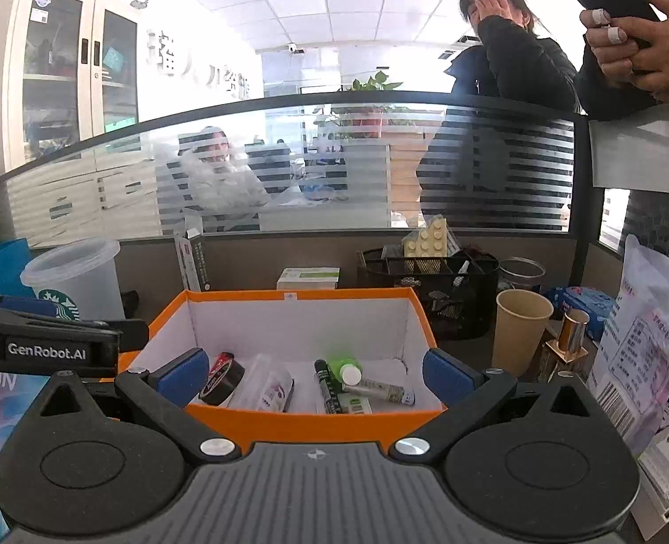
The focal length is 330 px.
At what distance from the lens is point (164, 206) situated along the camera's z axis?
538 millimetres

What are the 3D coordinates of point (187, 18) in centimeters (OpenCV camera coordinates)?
(-122.9, -221.1, 203.5)

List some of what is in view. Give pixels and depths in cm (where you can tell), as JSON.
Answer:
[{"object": "paper cup", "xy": [522, 328], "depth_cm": 33.8}, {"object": "clear packet", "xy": [264, 383]}, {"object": "small labelled vial", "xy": [380, 392], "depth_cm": 33.3}]

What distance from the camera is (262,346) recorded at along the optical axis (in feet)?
1.36

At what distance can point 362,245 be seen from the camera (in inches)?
20.92

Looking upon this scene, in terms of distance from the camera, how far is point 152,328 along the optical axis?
0.32 m

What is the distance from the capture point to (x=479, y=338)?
1.505ft

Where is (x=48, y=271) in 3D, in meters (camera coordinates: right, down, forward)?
(-0.353, -0.001, 0.298)

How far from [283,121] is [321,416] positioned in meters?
0.43

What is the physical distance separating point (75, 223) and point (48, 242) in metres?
0.14

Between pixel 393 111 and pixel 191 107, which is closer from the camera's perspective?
pixel 393 111

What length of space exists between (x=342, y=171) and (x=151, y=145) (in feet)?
1.13

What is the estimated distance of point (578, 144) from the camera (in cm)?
43.4

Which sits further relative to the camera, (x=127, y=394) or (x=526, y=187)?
(x=526, y=187)

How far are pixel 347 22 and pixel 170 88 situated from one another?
8.129 ft

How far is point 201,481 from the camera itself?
4.4cm

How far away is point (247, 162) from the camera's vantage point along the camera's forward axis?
502 millimetres

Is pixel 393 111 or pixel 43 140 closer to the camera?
pixel 393 111
